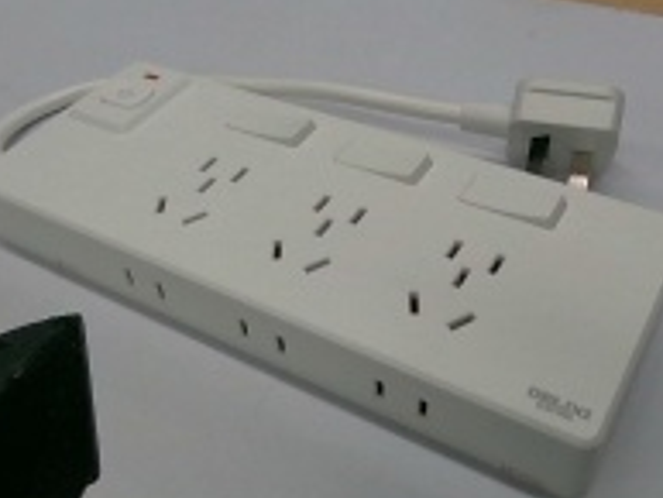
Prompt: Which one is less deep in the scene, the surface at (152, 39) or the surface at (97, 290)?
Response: surface at (97, 290)

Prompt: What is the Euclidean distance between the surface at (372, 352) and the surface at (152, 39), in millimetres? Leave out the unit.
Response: 236

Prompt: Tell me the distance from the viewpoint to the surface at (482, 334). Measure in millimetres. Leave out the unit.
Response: 186

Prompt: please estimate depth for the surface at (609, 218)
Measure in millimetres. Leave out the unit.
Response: 214

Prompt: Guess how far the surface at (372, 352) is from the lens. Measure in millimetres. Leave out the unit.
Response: 186

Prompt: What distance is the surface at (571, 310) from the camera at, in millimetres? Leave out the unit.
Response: 190

